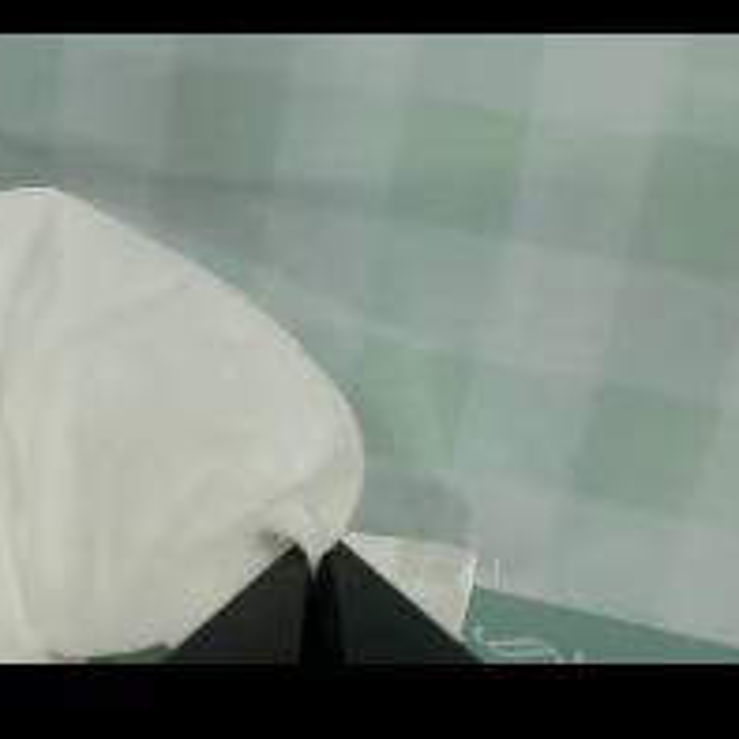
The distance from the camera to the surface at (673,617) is 30.5 centimeters.
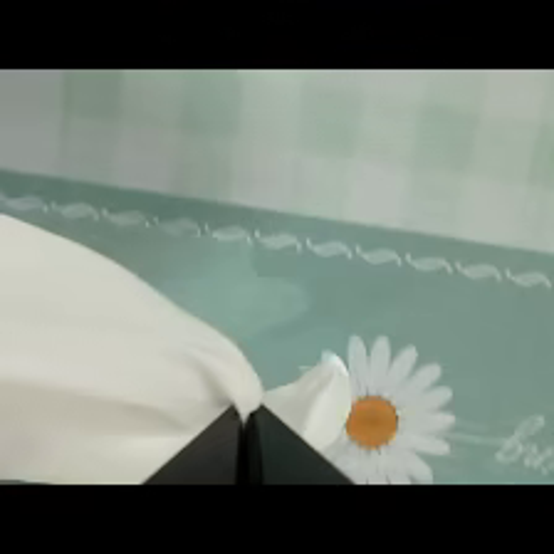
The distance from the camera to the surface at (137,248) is 40.6 centimeters.
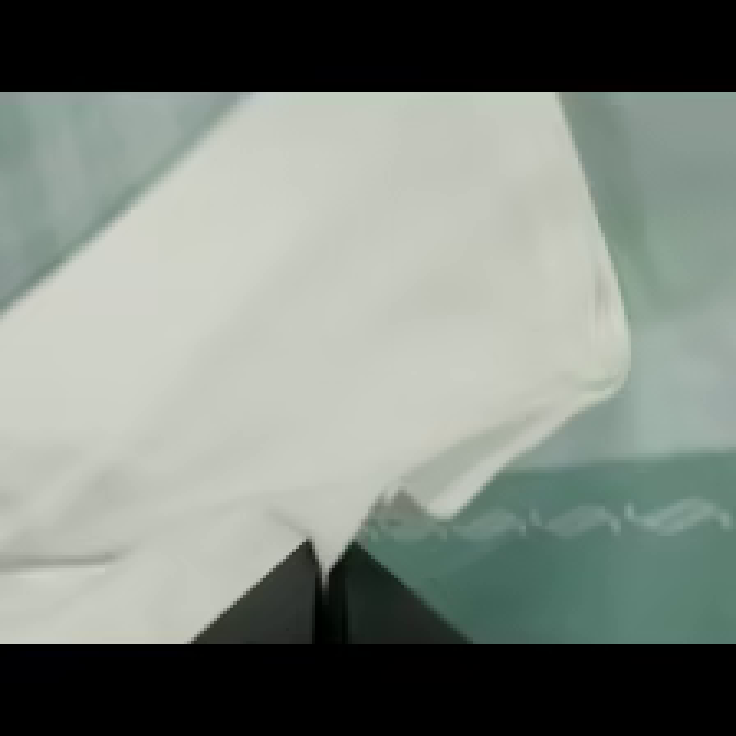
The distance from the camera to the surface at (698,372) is 23.8 centimeters.
